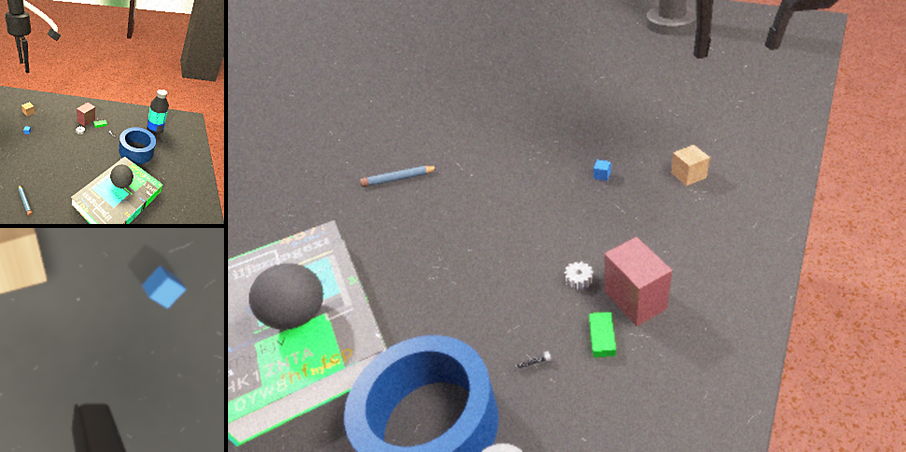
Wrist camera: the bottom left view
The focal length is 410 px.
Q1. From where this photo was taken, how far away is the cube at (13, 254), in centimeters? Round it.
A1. 23 cm

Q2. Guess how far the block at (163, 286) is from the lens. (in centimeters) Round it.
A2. 28 cm

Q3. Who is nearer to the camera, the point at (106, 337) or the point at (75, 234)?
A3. the point at (75, 234)

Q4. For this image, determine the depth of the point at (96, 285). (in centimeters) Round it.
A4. 29 cm

